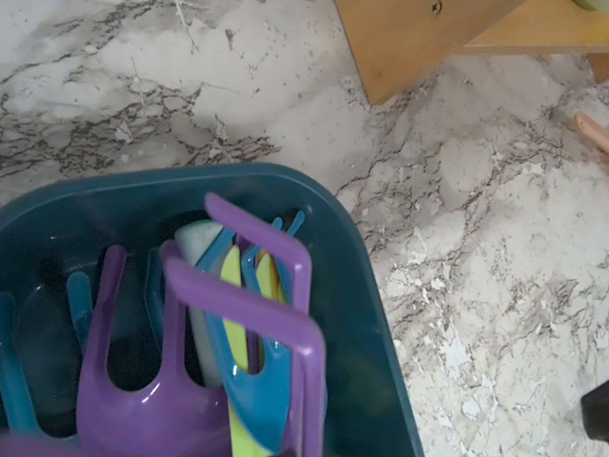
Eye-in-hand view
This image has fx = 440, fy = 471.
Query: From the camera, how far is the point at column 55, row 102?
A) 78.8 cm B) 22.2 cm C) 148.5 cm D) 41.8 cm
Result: B
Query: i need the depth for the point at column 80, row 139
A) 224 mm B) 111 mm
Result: A
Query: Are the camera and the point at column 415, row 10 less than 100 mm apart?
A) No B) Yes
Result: A
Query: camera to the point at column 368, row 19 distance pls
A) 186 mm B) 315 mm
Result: B
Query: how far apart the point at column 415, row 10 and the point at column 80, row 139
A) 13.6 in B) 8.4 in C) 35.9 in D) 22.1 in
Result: B
